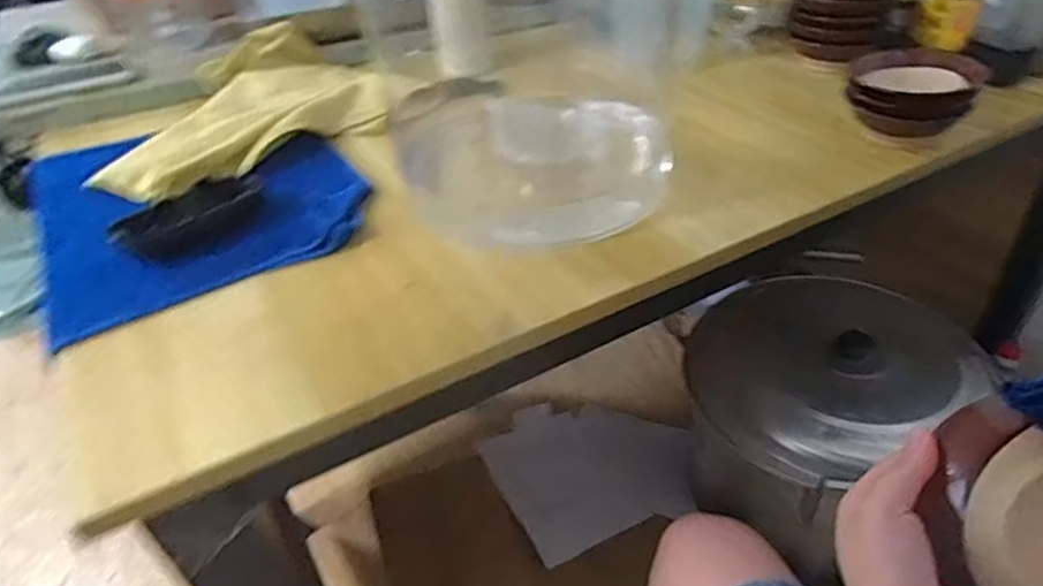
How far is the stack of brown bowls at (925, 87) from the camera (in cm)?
65.8
